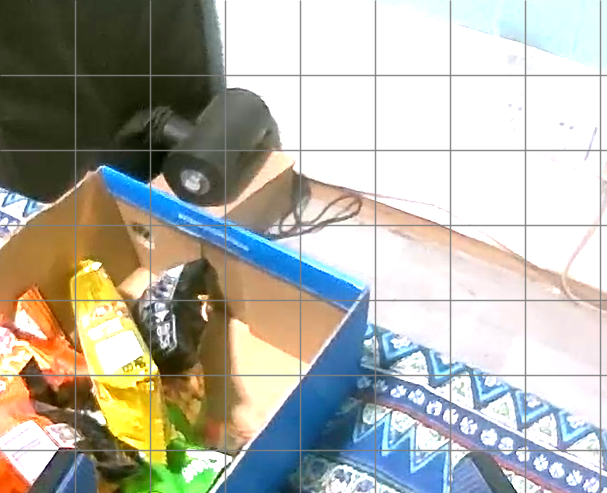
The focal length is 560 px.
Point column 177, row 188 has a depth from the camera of 36.9 inches.
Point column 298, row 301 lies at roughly 13.8 inches from the camera.
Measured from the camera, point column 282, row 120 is 41.4 inches away.
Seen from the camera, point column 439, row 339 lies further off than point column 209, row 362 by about 18.9 inches.
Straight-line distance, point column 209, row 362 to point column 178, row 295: 3.0 inches.
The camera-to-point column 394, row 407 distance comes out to 14.3 inches.
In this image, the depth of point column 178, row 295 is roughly 13.9 inches.
